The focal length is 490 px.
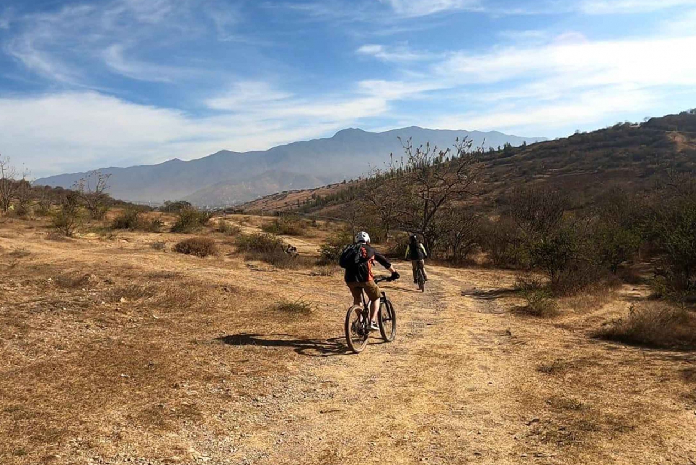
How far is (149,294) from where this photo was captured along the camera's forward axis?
33.8ft

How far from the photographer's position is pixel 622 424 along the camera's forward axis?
15.6ft

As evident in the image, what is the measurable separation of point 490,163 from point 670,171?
3825 centimetres

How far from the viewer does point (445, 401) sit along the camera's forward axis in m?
5.56

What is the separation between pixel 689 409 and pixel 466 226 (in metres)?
16.6

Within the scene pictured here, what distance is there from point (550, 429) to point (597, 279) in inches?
388

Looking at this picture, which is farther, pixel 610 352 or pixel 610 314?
pixel 610 314

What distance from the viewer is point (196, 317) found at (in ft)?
30.6

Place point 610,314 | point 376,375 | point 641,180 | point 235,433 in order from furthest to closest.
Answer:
point 641,180, point 610,314, point 376,375, point 235,433

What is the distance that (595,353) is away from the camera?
24.7ft

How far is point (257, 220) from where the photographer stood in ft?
124

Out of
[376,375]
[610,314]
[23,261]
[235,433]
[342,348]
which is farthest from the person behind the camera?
[23,261]

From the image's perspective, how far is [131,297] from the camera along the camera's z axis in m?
10.1

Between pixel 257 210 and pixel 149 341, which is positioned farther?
pixel 257 210

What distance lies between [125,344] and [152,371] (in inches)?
52.6

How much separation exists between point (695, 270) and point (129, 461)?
14008 millimetres

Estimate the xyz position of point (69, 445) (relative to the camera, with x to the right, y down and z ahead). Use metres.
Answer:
(-2.45, 1.88, 4.40)

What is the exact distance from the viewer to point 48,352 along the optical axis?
6.86 meters

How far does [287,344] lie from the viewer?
313 inches

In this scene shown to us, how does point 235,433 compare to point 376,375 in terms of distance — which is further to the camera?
point 376,375

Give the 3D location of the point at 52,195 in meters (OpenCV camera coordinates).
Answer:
(-24.00, -3.00, 40.88)

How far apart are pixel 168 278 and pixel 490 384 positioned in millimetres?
8079

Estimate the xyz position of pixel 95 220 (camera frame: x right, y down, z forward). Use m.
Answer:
(-14.10, -0.64, 27.99)
